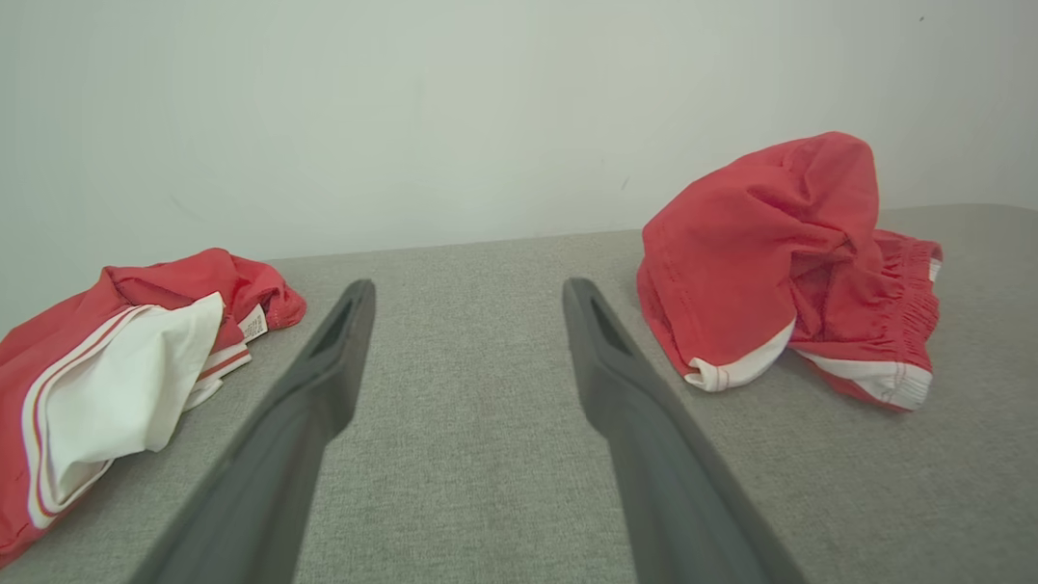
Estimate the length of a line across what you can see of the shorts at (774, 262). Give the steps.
True size ≈ 19.4 cm
Opposite edges: (643, 249), (935, 278)
Size in the image = √((935 − 643)² + (278 − 249)²) = 293 px
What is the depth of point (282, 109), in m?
0.57
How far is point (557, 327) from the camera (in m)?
0.33
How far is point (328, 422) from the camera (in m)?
0.09
